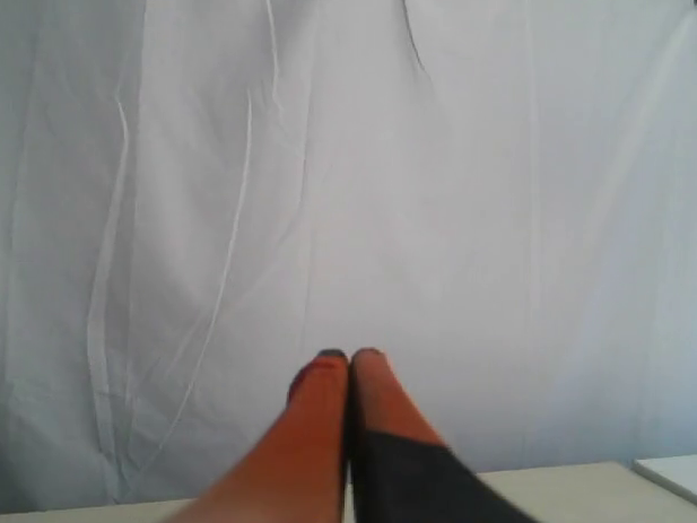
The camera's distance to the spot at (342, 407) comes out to 4 in.
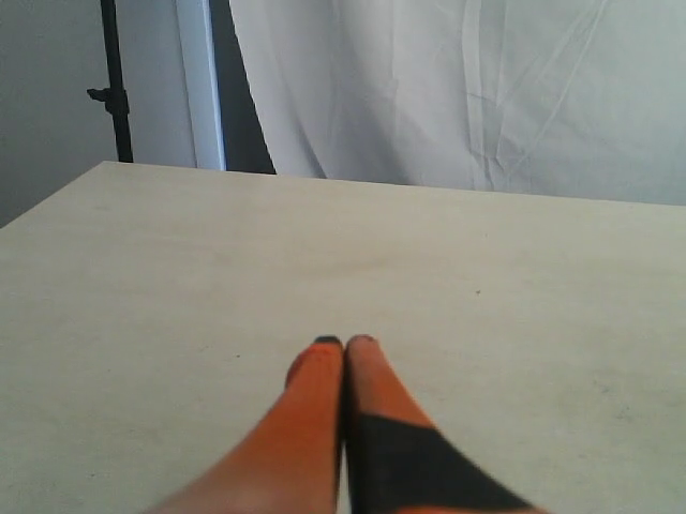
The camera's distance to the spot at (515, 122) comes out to 29 in.
